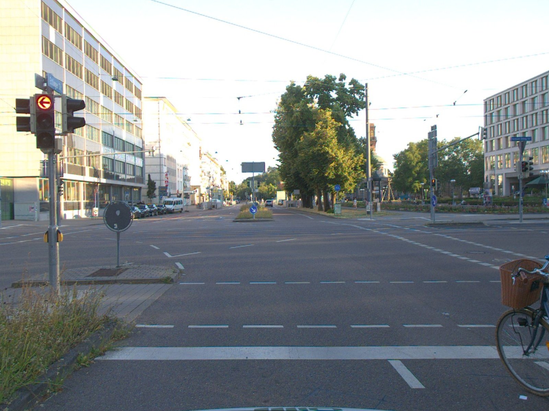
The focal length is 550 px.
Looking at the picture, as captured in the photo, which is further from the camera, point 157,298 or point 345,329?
point 157,298

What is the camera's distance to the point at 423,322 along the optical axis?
733cm

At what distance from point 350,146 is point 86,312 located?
5746cm

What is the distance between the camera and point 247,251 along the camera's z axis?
1735 centimetres

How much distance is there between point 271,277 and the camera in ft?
38.3

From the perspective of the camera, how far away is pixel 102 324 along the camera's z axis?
19.6 ft

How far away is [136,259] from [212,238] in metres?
7.35

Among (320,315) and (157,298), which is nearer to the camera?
(320,315)

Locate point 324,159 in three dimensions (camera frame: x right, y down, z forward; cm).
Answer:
(573, -497, 6295)

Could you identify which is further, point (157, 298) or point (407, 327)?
point (157, 298)

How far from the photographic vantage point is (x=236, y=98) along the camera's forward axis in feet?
73.3

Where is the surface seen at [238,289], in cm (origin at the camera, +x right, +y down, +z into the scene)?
(-66, 149, 1029)

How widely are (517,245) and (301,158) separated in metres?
43.1

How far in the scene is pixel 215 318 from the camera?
7.57 meters

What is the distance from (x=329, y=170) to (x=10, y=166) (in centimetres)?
3182

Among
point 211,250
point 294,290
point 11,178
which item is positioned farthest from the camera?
point 11,178

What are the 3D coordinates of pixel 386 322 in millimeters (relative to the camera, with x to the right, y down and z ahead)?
(1472, 1471, 7305)

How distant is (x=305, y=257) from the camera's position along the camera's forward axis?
1564cm

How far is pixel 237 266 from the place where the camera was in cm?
1356

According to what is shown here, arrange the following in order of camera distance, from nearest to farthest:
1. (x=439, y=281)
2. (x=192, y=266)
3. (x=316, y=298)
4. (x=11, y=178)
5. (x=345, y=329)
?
1. (x=345, y=329)
2. (x=316, y=298)
3. (x=439, y=281)
4. (x=192, y=266)
5. (x=11, y=178)

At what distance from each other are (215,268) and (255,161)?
1354 inches

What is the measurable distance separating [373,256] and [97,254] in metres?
8.40

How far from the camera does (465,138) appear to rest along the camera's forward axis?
38574 millimetres
